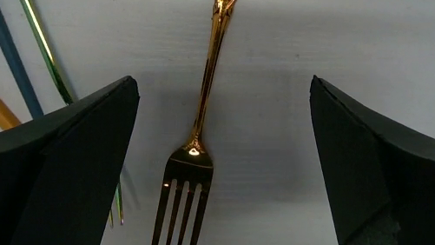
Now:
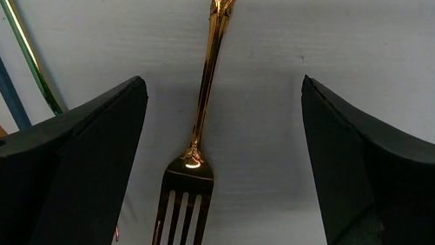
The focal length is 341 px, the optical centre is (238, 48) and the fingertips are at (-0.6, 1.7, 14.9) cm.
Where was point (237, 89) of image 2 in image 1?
[236, 85]
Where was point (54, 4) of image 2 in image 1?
[69, 2]
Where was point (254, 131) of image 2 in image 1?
[253, 124]
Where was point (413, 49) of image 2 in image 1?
[403, 50]
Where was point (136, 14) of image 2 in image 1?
[144, 13]
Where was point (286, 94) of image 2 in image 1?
[283, 90]
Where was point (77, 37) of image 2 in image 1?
[89, 34]
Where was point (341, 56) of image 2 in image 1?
[334, 56]
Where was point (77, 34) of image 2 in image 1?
[90, 30]
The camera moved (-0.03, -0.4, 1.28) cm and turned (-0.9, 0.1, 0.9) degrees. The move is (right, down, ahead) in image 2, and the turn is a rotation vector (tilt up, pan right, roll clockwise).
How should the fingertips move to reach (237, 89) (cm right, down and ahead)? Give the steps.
In image 1: (236, 85)
Lens distortion: small
Without the rotation = (236, 85) rotated by (0.9, -0.1, -0.9) degrees = (236, 80)
Shift in y = 80 - 89 = -9 px, too small to triangulate
Estimated depth ≈ 16.9 cm
Right of the camera = (x - centre x) * depth / focal length = (237 - 238) * 16.9 / 341 = 0.0 cm
Down from the camera = (y - centre y) * depth / focal length = (89 - 48) * 16.9 / 341 = 2.0 cm
Offset = (right, down, depth) - fingertips = (0.0, 2.0, 16.9) - (-0.6, 1.7, 14.9) = (0.6, 0.3, 2.0) cm
Between the fingers? maybe
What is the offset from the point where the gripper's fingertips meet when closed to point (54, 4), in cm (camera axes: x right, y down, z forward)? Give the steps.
In image 1: (69, 2)
Lens distortion: small, but the parallax is too slight for a reliable depth
Estimated depth ≈ 16.0 cm
Right of the camera = (x - centre x) * depth / focal length = (54 - 238) * 16.0 / 341 = -8.6 cm
Down from the camera = (y - centre y) * depth / focal length = (4 - 48) * 16.0 / 341 = -2.1 cm
Offset = (right, down, depth) - fingertips = (-8.6, -2.1, 16.0) - (-0.6, 1.7, 14.9) = (-8.0, -3.8, 1.1) cm
Between the fingers? no
